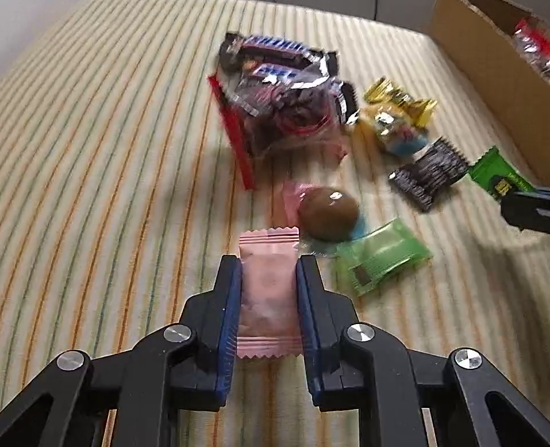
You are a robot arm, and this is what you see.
From the viewpoint of this photo, the brown ball candy @ (329, 211) is 153 millimetres away.
Of the cardboard box @ (506, 64) and the surface at (96, 294), nearest the camera position is the surface at (96, 294).
The pink snack packet @ (270, 293) is at a depth of 119 millimetres.
The 3D distance between the surface at (96, 294) and the striped tablecloth @ (46, 196) comes to 59 millimetres.
Relative to the camera, the light green packet @ (382, 259) sits at a depth of 147 millimetres.
Along the camera's viewing axis, the striped tablecloth @ (46, 196) is 143 millimetres out.
Relative to the camera, the surface at (514, 53) sits at a depth of 203 millimetres.
